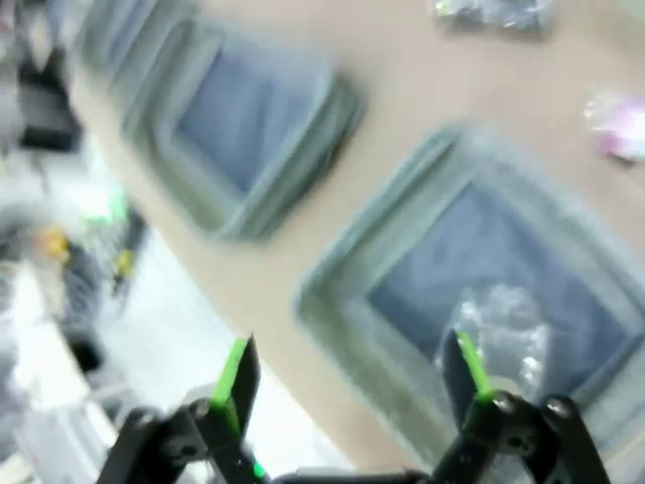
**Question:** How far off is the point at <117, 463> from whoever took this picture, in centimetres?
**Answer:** 7.4

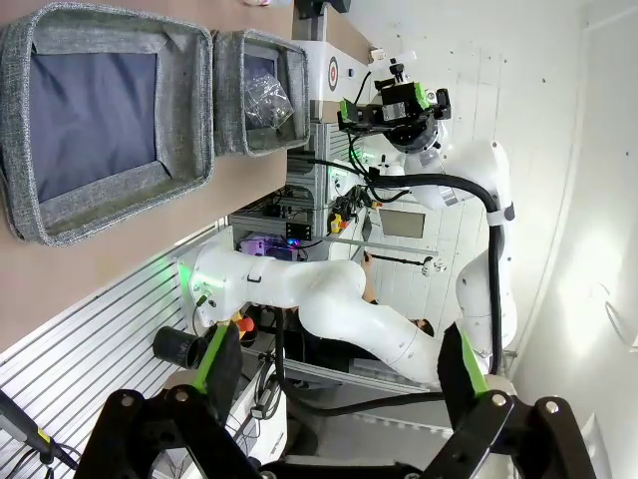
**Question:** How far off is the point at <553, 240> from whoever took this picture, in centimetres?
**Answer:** 295.9

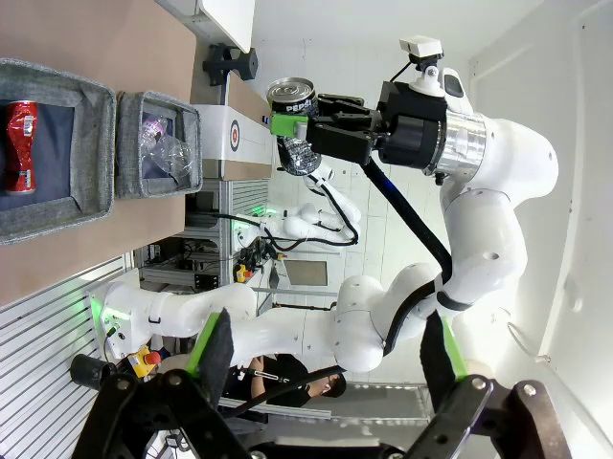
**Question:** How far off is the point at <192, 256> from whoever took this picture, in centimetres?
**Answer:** 244.7

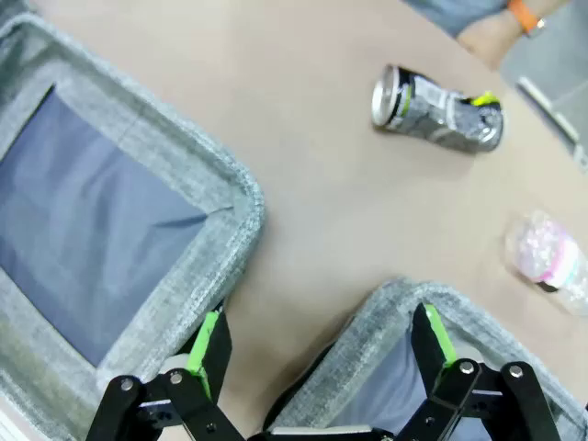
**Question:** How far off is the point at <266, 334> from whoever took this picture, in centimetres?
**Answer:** 23.7

